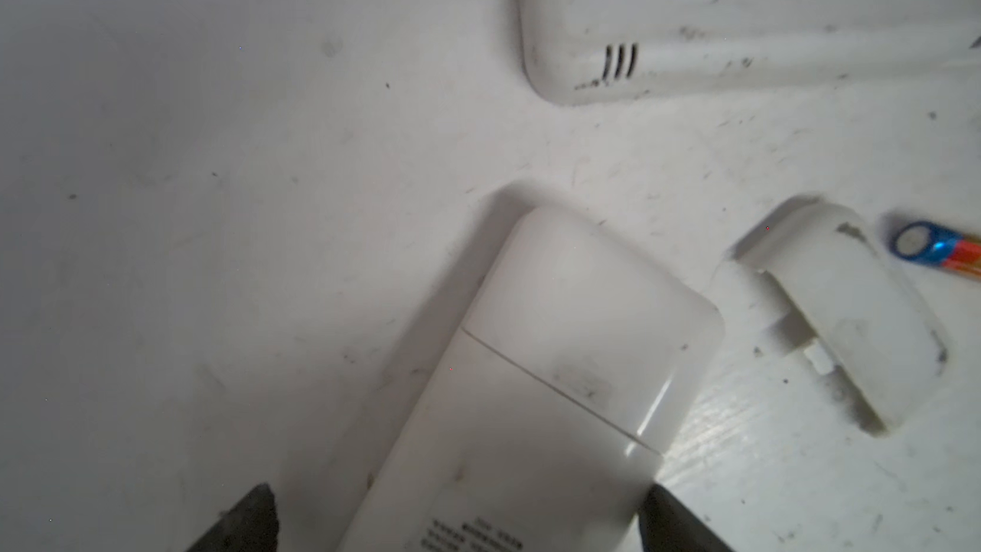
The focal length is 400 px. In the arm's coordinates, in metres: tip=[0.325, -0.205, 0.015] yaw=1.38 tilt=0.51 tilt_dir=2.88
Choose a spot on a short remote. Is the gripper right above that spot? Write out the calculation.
Short remote: at (564, 359)
Spot straight below the gripper: (451, 505)
Gap right in the image: about 0.024 m
Gap up in the image: about 0.033 m
Image right, in the arm's axes = (cos(yaw), sin(yaw)) = (cos(1.38), sin(1.38)) = (0.190, 0.982)
Image up, in the arm's axes = (-sin(yaw), cos(yaw)) = (-0.982, 0.190)
Move = gap right * image right + gap up * image up = 0.024 * (0.190, 0.982) + 0.033 * (-0.982, 0.190) = (-0.028, 0.030) m
New position = tip + move = (0.325, -0.205) + (-0.028, 0.030) = (0.297, -0.175) m
Length of the move = sqrt((-0.028)^2 + 0.030^2) = 0.041 m
Lined up (within 0.02 m)? 0.041 >= 0.02, so no
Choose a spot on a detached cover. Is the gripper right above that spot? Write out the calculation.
Detached cover: at (848, 308)
Spot straight below the gripper: (451, 505)
Gap right in the image: about 0.093 m
Gap up in the image: about 0.042 m
Image right, in the arm's axes = (cos(yaw), sin(yaw)) = (cos(1.38), sin(1.38)) = (0.190, 0.982)
Image up, in the arm's axes = (-sin(yaw), cos(yaw)) = (-0.982, 0.190)
Move = gap right * image right + gap up * image up = 0.093 * (0.190, 0.982) + 0.042 * (-0.982, 0.190) = (-0.024, 0.099) m
New position = tip + move = (0.325, -0.205) + (-0.024, 0.099) = (0.301, -0.106) m
Length of the move = sqrt((-0.024)^2 + 0.099^2) = 0.102 m
Lined up (within 0.02 m)? 0.102 >= 0.02, so no
